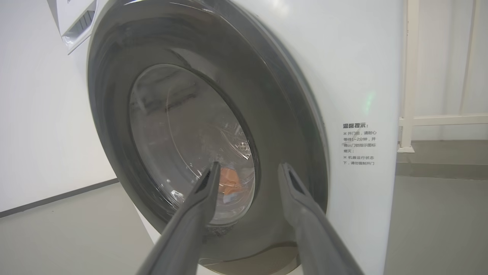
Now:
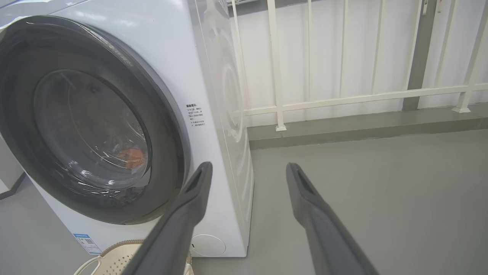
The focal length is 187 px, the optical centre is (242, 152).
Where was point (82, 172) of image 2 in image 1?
[172, 192]
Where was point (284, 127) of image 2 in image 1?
[411, 148]
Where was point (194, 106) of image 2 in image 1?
[361, 127]
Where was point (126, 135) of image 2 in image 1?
[223, 153]
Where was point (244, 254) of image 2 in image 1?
out of view
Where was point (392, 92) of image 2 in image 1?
out of view
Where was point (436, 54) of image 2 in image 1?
out of view
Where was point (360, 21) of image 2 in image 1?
out of view
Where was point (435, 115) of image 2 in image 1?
out of view
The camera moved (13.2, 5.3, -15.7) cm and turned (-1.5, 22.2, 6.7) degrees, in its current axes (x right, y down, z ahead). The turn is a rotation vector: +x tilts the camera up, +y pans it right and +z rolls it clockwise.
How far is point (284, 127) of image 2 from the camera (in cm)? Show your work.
Match in image 1: (411, 148)
Lens distortion: too large to triangulate
Depth by eye ~ 129.8 cm
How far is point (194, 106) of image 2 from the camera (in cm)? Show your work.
Match in image 1: (361, 127)
Lens distortion: small
With the camera's turn undone = (361, 127) rotated by (1.5, -22.2, -6.7) degrees = (273, 118)
Parallax in x = 273 - 194 = 79 px
Pixels from centre = 273 - 242 = 31 px
Depth = (focal length * move right - pixels from centre * move ahead) / parallax = (187 * 13.2 - 31 * (-15.7)) / 79 = (2468.4 - (-486.7)) / 79 = 2955.1 / 79 = 37.4 cm
